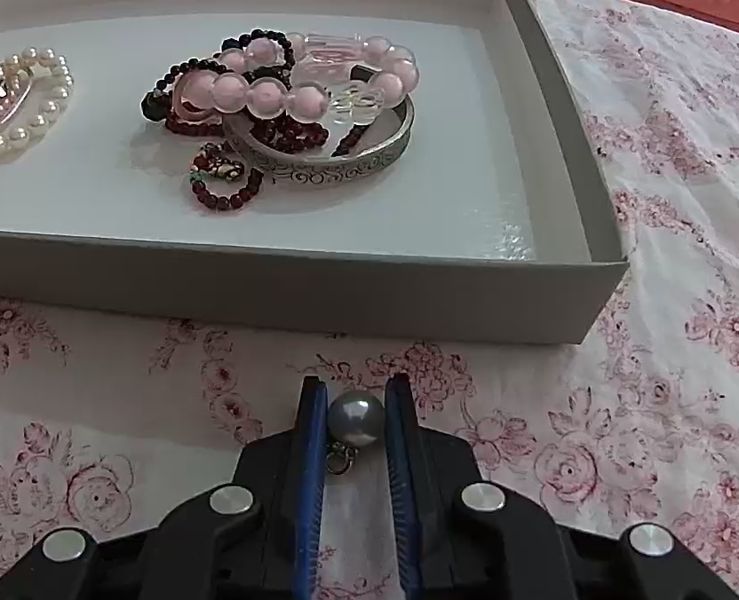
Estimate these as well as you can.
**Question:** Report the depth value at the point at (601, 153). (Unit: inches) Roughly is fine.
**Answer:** Roughly 8 in from the viewpoint.

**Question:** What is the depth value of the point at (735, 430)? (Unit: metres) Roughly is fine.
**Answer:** It's roughly 0.13 m from the lens.

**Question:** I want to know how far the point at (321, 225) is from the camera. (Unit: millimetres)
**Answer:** The point at (321, 225) sits about 162 mm away.

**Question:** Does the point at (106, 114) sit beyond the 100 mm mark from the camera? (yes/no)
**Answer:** Yes

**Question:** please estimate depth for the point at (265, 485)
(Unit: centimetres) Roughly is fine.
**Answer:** I'd estimate 9 cm.

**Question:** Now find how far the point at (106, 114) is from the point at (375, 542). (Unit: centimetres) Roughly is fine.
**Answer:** They're about 18 cm apart.

